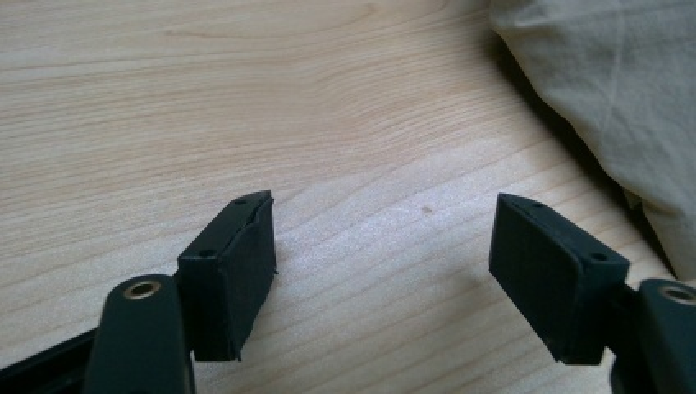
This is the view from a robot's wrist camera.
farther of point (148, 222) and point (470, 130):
point (470, 130)
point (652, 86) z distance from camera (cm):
11.8
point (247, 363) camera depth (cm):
9.3
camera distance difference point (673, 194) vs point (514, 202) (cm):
2.6
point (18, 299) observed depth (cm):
9.5
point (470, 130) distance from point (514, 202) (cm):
6.2
